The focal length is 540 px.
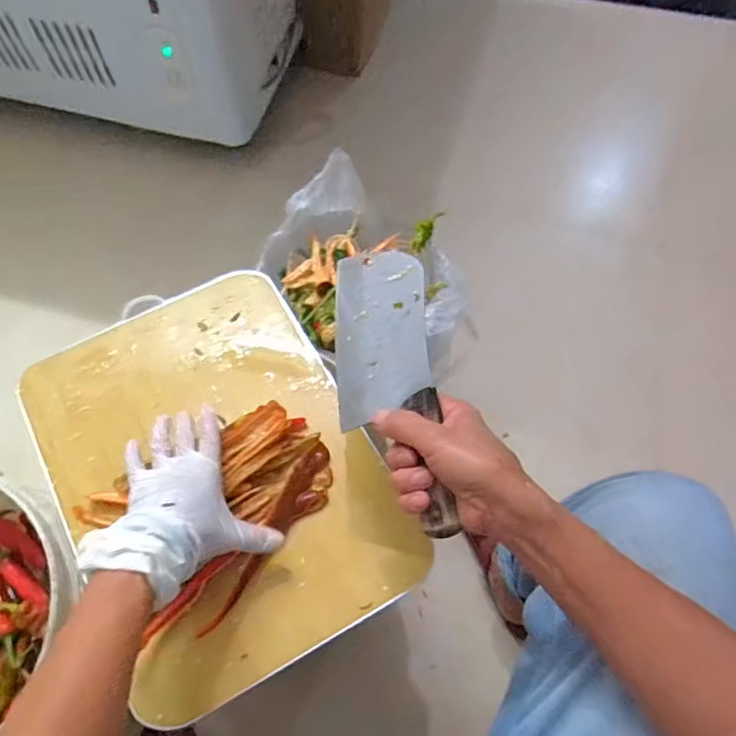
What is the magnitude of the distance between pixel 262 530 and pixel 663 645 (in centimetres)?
30.1

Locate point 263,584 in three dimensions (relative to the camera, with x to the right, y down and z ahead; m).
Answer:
(-0.095, 0.198, 0.460)

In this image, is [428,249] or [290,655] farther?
[428,249]

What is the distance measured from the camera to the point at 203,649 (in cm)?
43.2

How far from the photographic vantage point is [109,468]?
508 millimetres

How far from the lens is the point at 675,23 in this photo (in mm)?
1487

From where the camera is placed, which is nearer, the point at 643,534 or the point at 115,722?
the point at 115,722

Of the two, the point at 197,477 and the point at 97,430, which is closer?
the point at 197,477

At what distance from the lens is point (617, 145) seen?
70.08 inches

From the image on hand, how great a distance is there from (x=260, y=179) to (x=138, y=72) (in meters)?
0.30

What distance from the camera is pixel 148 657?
415 millimetres

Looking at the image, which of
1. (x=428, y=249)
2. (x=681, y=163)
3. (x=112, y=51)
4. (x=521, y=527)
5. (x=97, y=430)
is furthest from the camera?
(x=681, y=163)

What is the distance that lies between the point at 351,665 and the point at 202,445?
465mm

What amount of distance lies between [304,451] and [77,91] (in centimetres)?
107.3

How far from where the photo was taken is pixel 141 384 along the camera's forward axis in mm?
555

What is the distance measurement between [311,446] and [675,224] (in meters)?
1.64

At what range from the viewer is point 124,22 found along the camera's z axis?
1037mm

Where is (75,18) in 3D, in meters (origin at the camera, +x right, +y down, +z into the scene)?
(-0.528, -0.611, 1.057)

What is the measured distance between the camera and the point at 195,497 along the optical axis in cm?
40.1

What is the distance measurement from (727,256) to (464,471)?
1701 millimetres

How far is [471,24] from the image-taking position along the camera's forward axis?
1.57 meters

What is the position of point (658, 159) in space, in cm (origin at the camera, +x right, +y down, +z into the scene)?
(83.9, -58.2, 169.8)

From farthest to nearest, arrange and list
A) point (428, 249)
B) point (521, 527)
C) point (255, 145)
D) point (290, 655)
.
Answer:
point (255, 145), point (428, 249), point (290, 655), point (521, 527)
